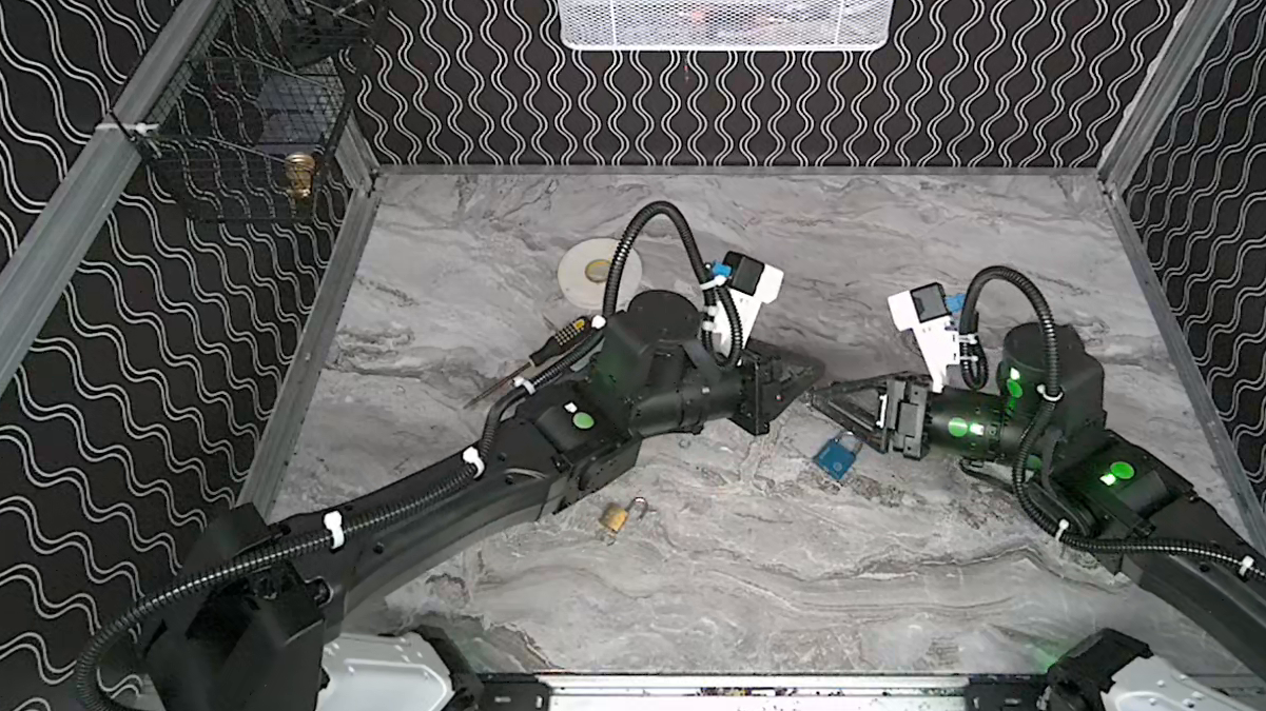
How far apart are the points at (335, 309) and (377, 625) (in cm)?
44.2
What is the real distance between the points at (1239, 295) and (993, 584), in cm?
47.8
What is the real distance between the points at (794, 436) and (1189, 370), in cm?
56.4
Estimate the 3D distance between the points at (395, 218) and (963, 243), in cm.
83.8
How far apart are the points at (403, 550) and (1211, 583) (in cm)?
50.4
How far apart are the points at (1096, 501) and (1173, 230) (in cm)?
71.5
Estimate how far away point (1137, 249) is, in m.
1.20
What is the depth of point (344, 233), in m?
1.21
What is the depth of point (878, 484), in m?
0.91
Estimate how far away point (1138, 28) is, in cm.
106.8
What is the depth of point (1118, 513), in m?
0.54
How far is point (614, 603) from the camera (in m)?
0.83
